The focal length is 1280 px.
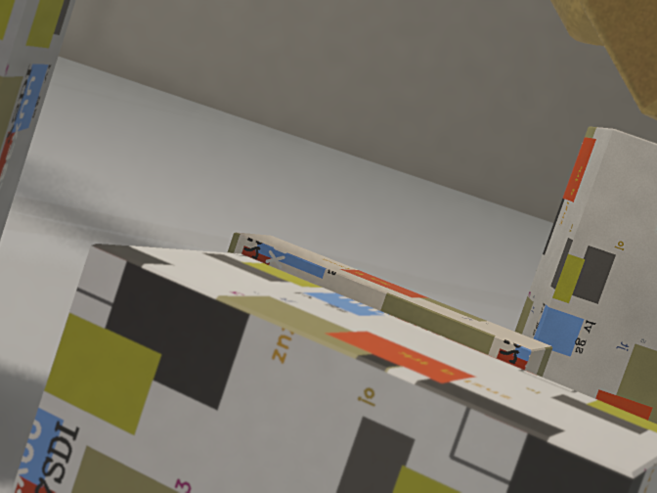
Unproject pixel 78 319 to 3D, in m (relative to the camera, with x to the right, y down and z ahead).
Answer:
(-0.056, 0.016, 0.289)

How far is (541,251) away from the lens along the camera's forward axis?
86.67 inches

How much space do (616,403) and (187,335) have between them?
530 mm

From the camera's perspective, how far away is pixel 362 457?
260mm

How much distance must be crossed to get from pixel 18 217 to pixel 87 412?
47.6cm

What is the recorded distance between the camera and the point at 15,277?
0.582 metres

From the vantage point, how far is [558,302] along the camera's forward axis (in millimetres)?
754

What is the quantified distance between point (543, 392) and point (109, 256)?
0.103 m

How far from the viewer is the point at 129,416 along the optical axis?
283mm

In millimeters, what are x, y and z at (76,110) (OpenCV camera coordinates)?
(-350, -189, 1784)

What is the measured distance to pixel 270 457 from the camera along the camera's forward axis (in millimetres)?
268

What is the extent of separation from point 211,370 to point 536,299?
0.541 m

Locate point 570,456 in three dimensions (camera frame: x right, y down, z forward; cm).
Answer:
(4.6, 4.0, 24.2)

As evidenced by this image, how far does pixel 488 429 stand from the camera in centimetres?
24.9

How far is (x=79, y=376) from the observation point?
28.8cm

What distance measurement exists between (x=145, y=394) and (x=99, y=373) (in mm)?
13

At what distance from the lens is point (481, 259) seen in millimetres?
1591
